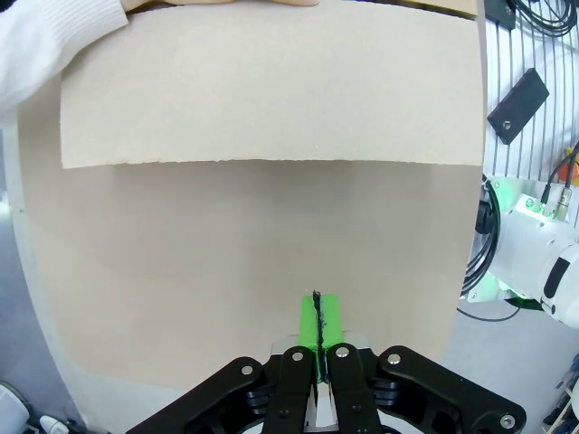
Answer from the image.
**Question:** What's the distance from my viewpoint to point (491, 274)? Reply in plain English.
**Answer:** Maybe 51.4 centimeters.

**Question:** I want to know how far point (431, 108) is from the camera. Reply in plain English.
**Answer:** 20.1 centimeters.

**Question:** I'd like the distance from the camera to point (222, 53). Reply in plain English.
**Answer:** Approximately 19.4 centimeters.

